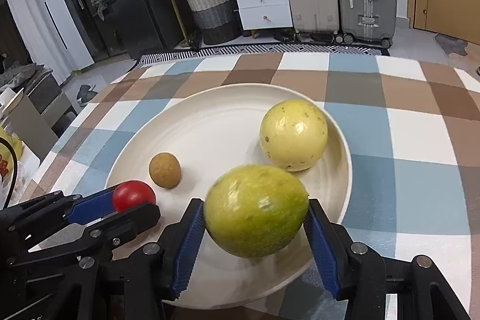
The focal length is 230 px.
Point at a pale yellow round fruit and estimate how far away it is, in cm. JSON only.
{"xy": [293, 135], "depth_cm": 15.3}
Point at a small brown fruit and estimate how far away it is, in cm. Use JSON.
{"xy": [164, 169], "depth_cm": 18.6}
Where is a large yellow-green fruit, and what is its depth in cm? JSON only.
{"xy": [256, 210], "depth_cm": 10.1}
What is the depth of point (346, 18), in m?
1.260
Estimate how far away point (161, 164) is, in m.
0.187
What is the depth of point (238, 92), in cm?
24.5
